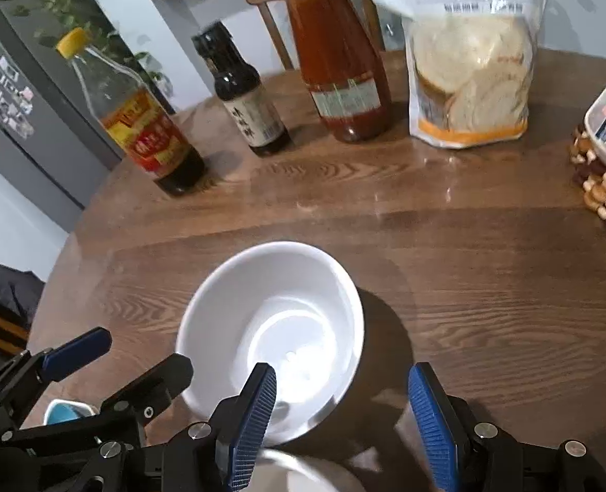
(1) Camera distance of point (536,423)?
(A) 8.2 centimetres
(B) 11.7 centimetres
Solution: (B)
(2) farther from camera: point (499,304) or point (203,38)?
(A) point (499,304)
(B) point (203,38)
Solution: (B)
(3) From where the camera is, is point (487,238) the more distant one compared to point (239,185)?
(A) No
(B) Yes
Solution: (A)
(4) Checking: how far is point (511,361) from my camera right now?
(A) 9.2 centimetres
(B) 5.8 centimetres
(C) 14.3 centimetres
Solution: (C)
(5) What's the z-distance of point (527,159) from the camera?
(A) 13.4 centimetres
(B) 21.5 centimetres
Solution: (B)
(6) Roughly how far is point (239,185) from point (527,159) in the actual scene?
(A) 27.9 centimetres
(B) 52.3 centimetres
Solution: (A)
